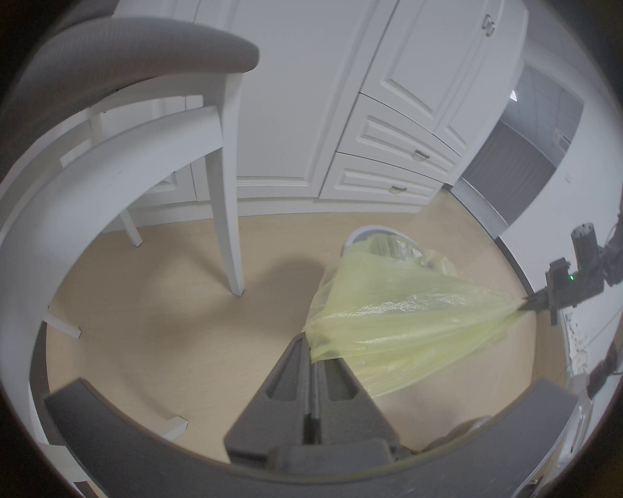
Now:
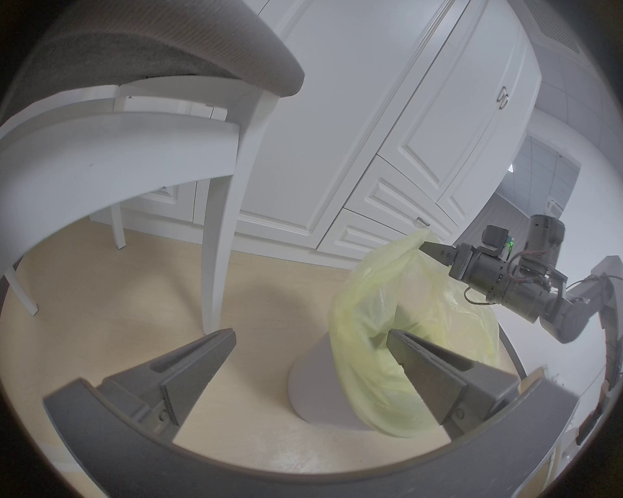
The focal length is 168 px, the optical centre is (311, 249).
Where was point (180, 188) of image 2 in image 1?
[177, 174]
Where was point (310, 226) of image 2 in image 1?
[307, 176]
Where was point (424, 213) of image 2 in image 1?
[422, 145]
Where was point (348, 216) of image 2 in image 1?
[343, 159]
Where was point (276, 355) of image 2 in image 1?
[299, 298]
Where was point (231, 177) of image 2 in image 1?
[221, 149]
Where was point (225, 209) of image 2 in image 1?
[224, 177]
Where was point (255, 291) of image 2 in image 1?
[270, 248]
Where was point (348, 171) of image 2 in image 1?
[333, 114]
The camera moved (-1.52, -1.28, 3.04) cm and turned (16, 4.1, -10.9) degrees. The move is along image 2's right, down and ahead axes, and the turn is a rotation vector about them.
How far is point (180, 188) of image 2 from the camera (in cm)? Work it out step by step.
Same point in image 1: (177, 174)
Lens distortion: too large to triangulate
Depth by eye ≈ 33.7 cm
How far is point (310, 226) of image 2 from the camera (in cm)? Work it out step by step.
Same point in image 1: (307, 176)
Lens distortion: small
Without the rotation = (307, 176) rotated by (-16, -4.1, 10.9) degrees = (304, 226)
Shift in x = 304 - 310 = -6 px, too small to triangulate
Depth by eye ≈ 52.4 cm
